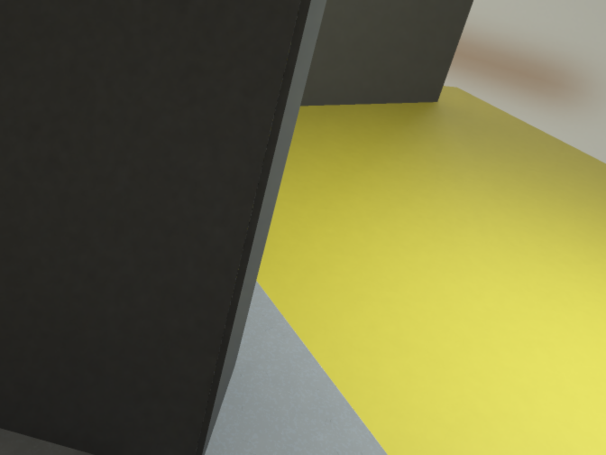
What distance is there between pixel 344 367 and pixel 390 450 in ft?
1.05

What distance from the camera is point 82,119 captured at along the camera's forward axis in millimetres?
506

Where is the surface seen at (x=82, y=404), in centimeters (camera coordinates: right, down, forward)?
(-23.3, 18.7, 64.6)

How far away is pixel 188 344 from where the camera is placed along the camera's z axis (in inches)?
23.40

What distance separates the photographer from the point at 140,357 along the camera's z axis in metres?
0.61

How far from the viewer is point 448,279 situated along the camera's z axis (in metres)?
2.60

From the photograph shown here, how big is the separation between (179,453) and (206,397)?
0.289 feet

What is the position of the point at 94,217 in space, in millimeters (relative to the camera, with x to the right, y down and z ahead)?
(-186, -9, 545)

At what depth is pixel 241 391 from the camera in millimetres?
819

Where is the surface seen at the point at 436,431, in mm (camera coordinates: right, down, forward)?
(385, 584, 1767)

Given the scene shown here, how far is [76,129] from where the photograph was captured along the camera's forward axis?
1.674 feet

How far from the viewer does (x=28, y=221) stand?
0.56 m

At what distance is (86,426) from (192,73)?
0.41 meters

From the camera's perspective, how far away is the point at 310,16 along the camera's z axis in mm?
487

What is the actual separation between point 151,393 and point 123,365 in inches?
1.65

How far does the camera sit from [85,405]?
646mm
